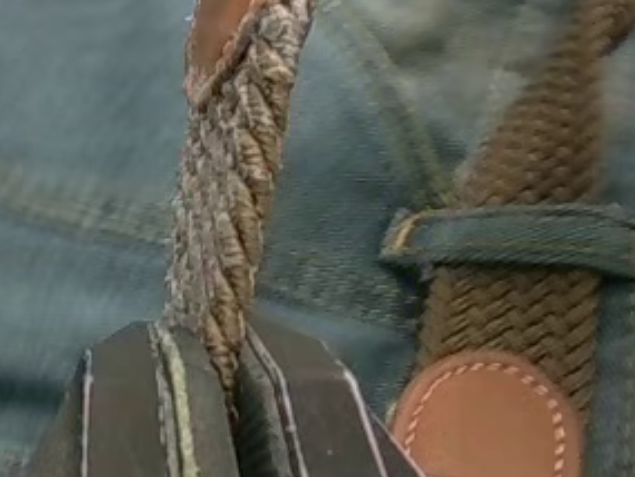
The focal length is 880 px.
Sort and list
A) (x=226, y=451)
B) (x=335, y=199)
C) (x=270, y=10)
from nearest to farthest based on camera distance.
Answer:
1. (x=226, y=451)
2. (x=270, y=10)
3. (x=335, y=199)

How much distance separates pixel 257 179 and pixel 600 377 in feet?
0.40

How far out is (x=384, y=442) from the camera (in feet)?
0.23

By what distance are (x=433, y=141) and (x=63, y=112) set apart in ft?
0.32

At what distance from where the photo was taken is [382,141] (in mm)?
237

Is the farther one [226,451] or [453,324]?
[453,324]

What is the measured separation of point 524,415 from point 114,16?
164mm

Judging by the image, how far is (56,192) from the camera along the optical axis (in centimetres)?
20.5

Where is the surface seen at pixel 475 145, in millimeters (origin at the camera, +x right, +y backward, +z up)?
(39, -233, 23)

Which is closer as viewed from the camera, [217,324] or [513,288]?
[217,324]

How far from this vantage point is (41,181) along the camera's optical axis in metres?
0.21

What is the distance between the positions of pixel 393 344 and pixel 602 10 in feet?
0.36

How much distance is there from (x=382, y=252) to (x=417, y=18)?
0.294 feet

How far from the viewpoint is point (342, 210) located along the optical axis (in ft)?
0.72

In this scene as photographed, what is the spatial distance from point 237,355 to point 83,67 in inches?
7.03

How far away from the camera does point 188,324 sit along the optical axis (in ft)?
0.28

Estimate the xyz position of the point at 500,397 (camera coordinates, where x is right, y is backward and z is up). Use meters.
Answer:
(0.034, -0.171, -0.030)

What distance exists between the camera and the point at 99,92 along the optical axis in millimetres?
233

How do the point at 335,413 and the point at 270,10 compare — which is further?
the point at 270,10

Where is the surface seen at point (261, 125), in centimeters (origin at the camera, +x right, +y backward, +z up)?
(-0.6, -8.7, 1.1)

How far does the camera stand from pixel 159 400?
0.230ft

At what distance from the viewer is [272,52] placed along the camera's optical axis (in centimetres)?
9.0

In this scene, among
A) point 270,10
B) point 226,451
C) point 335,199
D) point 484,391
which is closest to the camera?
point 226,451
